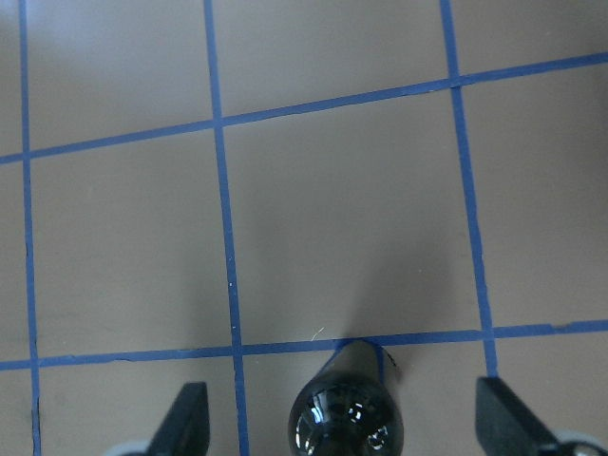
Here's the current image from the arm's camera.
- Is the target, the blue tape grid at [457, 81], left or right of where the fingers are?
- Right
- If the hand keeps moving straight where it points, how far until the fingertips are level with the blue tape grid at [457, 81]? A rough figure will do.
- 28 cm
